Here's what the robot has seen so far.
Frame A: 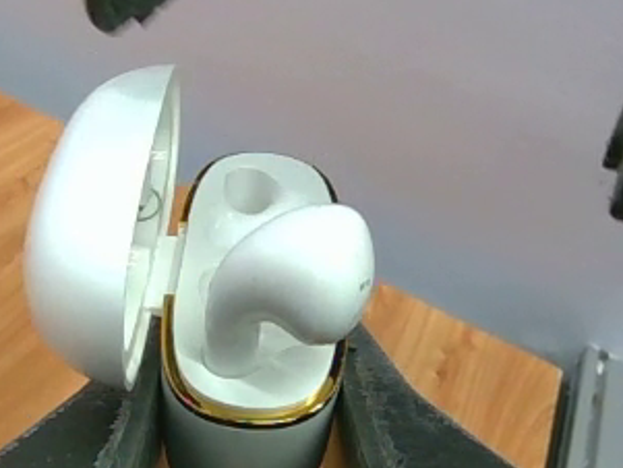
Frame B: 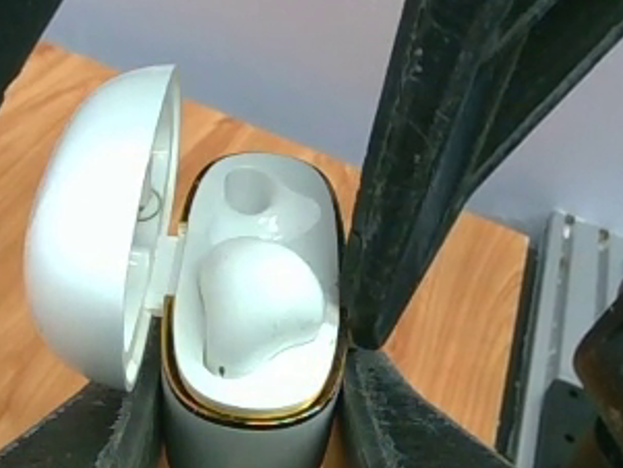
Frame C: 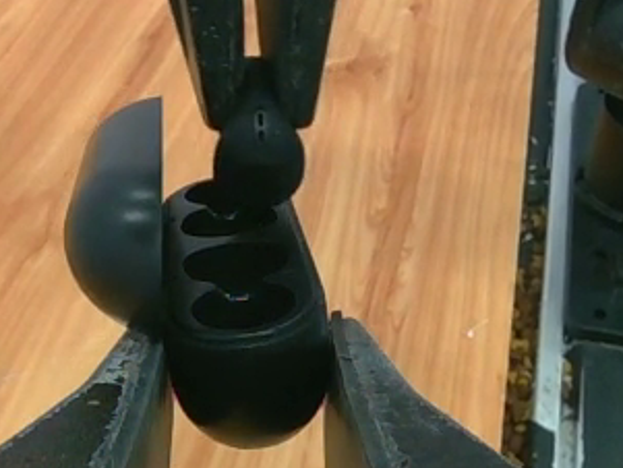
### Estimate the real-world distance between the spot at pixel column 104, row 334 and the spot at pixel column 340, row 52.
About 26.8 cm

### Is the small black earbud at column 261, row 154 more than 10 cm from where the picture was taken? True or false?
True

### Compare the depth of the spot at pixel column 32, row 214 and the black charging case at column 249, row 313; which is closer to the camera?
The black charging case at column 249, row 313

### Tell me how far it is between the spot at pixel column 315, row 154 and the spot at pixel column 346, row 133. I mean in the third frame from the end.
About 3.4 cm

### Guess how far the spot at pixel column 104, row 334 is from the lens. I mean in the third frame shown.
About 43.4 cm

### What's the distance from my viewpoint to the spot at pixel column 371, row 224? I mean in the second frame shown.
About 11.2 cm

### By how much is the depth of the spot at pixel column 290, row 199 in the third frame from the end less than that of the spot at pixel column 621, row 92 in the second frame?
56.0 cm

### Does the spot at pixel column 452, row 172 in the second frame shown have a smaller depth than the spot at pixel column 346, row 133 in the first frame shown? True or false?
True

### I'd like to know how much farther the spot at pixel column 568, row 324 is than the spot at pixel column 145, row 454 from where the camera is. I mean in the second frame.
About 54.8 cm

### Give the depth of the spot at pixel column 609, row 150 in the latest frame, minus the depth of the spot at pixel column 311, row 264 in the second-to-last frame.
33.3 cm

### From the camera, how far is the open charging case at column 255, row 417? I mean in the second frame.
About 10.2 cm

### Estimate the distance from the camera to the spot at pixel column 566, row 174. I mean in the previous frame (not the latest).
About 73.3 cm

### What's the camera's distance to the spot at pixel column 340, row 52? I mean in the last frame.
About 60.3 cm

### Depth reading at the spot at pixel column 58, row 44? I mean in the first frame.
About 80.2 cm

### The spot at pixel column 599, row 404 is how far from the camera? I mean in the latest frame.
About 40.4 cm

